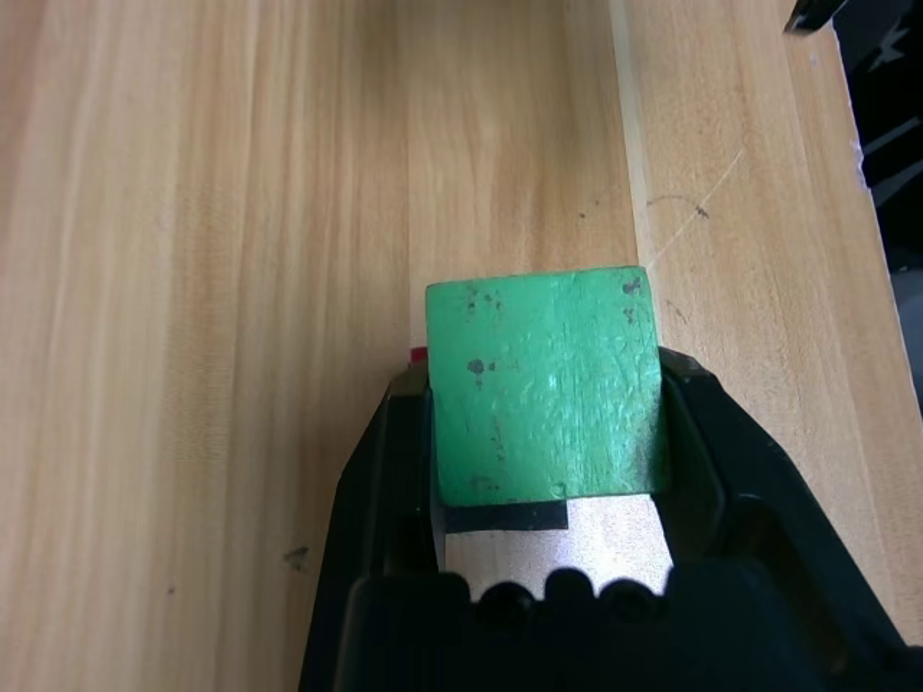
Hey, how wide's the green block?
4.0 cm wide.
